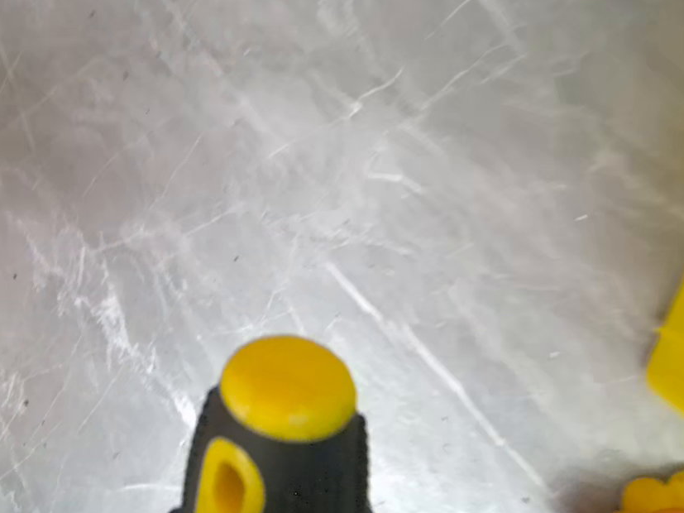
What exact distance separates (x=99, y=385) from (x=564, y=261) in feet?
0.72

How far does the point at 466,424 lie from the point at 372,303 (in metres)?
0.06

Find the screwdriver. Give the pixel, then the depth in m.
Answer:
(275,508), 0.068 m

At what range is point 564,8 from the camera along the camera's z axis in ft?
0.76

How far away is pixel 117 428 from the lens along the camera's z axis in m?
0.27

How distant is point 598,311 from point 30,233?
266 mm

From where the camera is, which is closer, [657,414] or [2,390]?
[657,414]

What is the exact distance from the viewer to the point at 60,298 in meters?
0.27

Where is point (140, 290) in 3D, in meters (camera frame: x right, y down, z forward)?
(-0.100, 0.015, 0.265)

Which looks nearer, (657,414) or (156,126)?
(657,414)

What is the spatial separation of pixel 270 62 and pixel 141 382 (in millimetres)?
157

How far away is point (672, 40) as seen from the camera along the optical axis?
0.745ft

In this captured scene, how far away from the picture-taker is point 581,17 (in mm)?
231

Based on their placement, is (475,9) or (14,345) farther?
(14,345)

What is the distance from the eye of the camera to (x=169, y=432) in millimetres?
266

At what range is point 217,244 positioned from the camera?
0.26 metres

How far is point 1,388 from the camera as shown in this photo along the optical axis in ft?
0.92

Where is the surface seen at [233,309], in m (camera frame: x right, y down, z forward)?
(-0.052, 0.023, 0.258)
